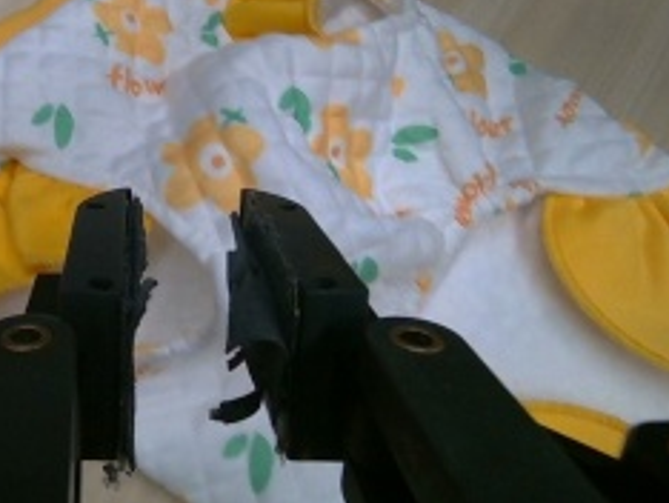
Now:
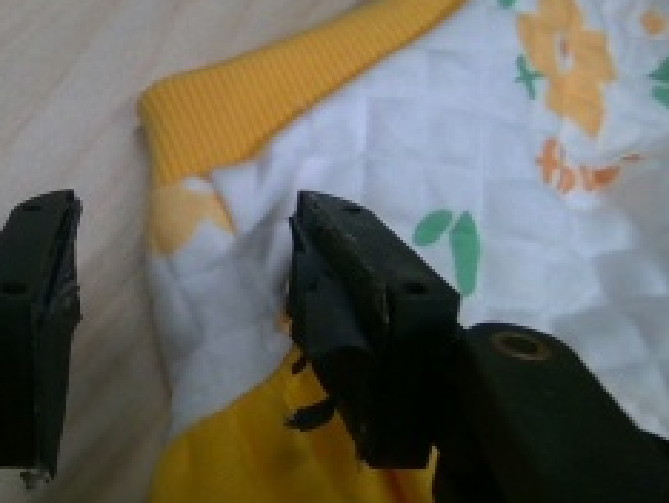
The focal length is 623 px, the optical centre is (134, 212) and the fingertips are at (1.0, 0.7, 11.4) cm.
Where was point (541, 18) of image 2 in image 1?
[113, 3]
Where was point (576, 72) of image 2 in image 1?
[141, 30]
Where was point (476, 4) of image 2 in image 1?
[72, 0]
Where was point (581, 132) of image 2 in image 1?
[148, 62]
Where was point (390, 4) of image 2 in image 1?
[30, 9]
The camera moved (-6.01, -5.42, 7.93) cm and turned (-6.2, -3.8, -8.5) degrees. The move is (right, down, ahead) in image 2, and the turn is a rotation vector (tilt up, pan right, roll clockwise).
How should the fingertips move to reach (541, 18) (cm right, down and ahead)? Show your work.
In image 1: (113, 3)
Lens distortion: small
With the camera's turn undone = (113, 3) rotated by (6.2, 3.8, 8.5) degrees = (192, -73)
Parallax in x = 192 - 541 = -349 px
Pixels from centre = 192 - 134 = 58 px
Depth = (focal length * move right - pixels from centre * move ahead) / parallax = (623 * (-6.01) - 58 * 7.93) / (-349) = (-3744.23 - 459.94) / (-349) = -4204.17 / (-349) = 12.0 cm
Right of the camera = (x - centre x) * depth / focal length = (541 - 134) * 12.0 / 623 = 7.8 cm
Down from the camera = (y - centre y) * depth / focal length = (18 - 212) * 12.0 / 623 = -3.7 cm
Offset = (right, down, depth) - fingertips = (7.8, -3.7, 12.0) - (1.0, 0.7, 11.4) = (6.8, -4.4, 0.6) cm
Between the fingers? no
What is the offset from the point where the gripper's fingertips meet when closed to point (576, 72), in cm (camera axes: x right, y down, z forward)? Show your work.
In image 1: (141, 30)
Lens distortion: small
With the camera's turn undone = (141, 30) rotated by (6.2, 3.8, 8.5) degrees = (217, -40)
Parallax in x = 217 - 576 = -359 px
Pixels from centre = 217 - 134 = 83 px
Depth = (focal length * move right - pixels from centre * move ahead) / parallax = (623 * (-6.01) - 83 * 7.93) / (-359) = (-3744.23 - 658.19) / (-359) = -4402.42 / (-359) = 12.3 cm
Right of the camera = (x - centre x) * depth / focal length = (576 - 134) * 12.3 / 623 = 8.7 cm
Down from the camera = (y - centre y) * depth / focal length = (72 - 212) * 12.3 / 623 = -2.8 cm
Offset = (right, down, depth) - fingertips = (8.7, -2.8, 12.3) - (1.0, 0.7, 11.4) = (7.7, -3.5, 0.9) cm
Between the fingers? no
